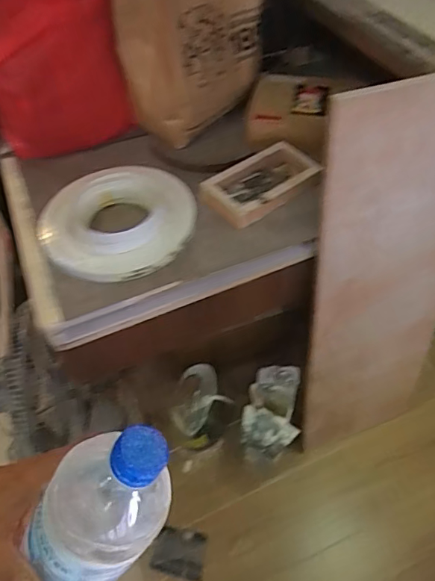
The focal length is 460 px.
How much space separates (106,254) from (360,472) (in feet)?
3.406

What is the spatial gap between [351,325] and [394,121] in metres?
0.457

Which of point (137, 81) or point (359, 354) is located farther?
point (359, 354)

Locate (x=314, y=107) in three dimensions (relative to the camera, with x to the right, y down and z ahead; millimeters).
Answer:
(222, -420, 1021)

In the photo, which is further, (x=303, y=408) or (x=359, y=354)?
(x=303, y=408)

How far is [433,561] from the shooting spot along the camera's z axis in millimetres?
1279

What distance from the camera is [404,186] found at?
80.5 cm

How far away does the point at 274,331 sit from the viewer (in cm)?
151.1

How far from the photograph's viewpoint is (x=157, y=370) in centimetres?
146.5

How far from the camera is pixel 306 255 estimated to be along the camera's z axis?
91.4 centimetres

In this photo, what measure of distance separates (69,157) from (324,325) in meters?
0.671

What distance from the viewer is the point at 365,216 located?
32.93 inches

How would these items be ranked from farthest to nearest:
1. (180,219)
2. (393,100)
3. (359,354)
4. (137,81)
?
1. (359,354)
2. (137,81)
3. (180,219)
4. (393,100)

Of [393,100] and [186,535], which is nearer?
[393,100]

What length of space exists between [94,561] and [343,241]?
2.319 ft

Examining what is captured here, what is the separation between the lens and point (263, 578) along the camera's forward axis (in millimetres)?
1246

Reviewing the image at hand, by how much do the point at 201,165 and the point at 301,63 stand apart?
554 millimetres

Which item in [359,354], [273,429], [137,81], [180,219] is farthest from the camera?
[273,429]

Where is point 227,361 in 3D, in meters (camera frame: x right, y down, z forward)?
(0.034, 0.229, 1.554)

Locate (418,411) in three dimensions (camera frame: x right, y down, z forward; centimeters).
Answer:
(63.9, 38.1, 148.6)

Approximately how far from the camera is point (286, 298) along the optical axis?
1.011 meters

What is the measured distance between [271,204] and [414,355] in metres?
0.650

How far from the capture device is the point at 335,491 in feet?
4.466
